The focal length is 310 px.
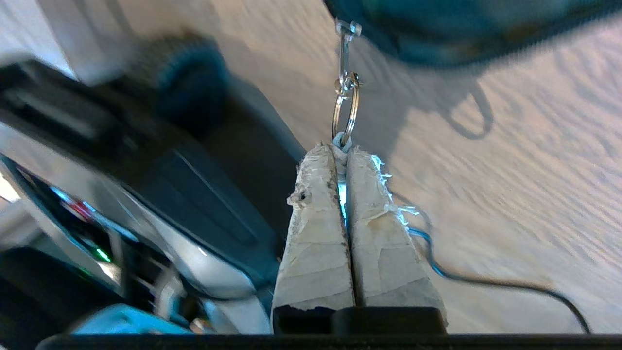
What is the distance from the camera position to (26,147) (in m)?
0.295

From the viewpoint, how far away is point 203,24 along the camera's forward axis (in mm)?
427

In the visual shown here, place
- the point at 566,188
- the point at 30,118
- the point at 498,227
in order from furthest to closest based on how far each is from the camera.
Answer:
the point at 498,227 → the point at 566,188 → the point at 30,118

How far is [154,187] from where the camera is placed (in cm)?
27.2

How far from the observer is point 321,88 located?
41.4cm

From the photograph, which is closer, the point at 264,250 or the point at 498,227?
the point at 264,250

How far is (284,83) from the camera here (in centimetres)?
43.6

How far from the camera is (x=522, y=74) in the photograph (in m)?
0.296

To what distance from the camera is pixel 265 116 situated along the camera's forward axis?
496mm

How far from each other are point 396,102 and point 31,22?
2.366 ft

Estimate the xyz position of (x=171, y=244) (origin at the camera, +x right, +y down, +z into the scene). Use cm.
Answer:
(-13.5, 6.2, 29.9)

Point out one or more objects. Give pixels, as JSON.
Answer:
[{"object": "key ring", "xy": [346, 109]}]

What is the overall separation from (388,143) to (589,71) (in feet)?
0.701

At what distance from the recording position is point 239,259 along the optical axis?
320mm

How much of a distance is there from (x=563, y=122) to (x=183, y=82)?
1.386ft

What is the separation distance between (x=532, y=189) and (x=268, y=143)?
1.145 ft

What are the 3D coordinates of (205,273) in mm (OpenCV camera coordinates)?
(-111, 98, 326)

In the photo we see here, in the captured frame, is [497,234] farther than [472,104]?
Yes
